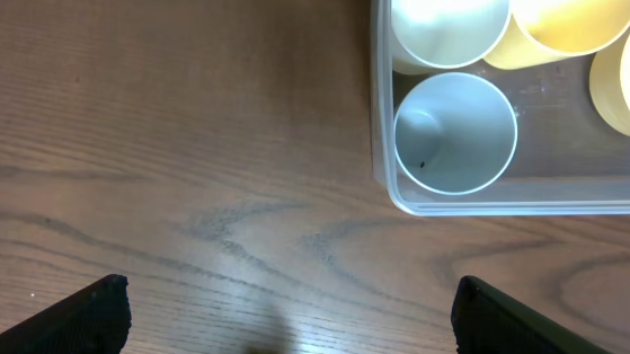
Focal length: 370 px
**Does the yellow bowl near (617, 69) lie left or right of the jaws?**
right

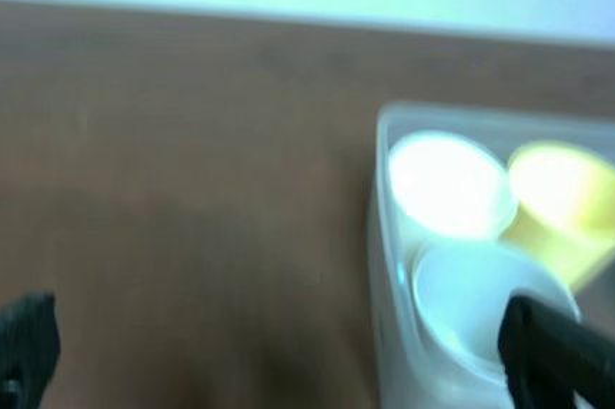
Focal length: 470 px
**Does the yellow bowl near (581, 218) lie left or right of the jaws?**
right

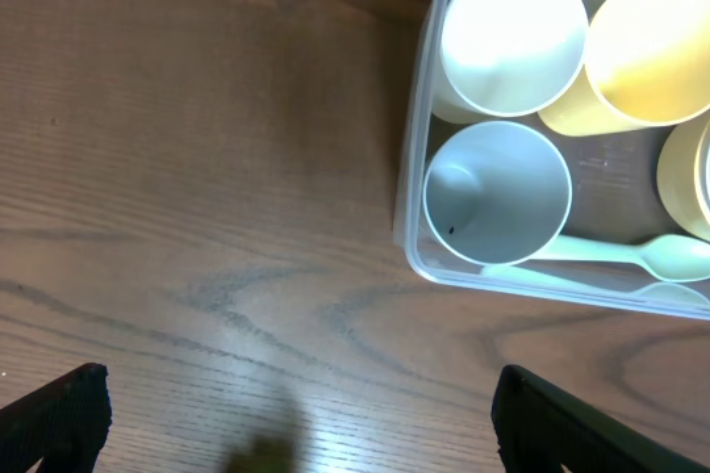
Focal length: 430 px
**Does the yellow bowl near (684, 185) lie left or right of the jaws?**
right

